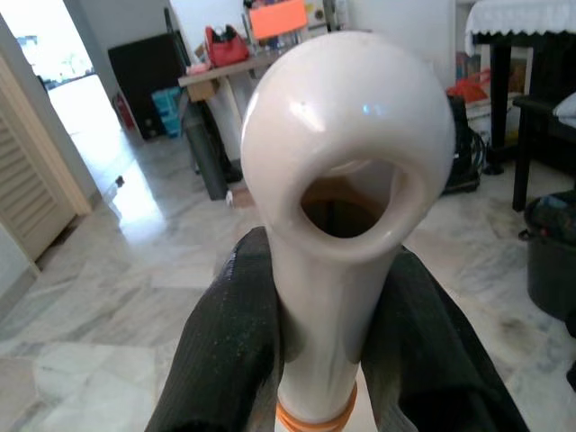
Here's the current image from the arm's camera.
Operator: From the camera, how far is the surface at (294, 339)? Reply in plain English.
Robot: Estimated at 7.3cm.
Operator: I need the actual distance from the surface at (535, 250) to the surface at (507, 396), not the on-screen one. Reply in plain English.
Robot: My estimate is 106.8cm.
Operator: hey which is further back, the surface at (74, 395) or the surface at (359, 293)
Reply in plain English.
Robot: Farther: the surface at (74, 395)
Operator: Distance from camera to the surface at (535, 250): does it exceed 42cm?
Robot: yes
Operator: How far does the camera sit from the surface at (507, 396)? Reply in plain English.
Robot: 6.2cm from the camera.
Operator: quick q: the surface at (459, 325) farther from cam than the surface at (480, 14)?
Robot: no
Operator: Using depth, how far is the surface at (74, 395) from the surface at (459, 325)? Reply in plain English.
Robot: The distance is about 131.0cm.
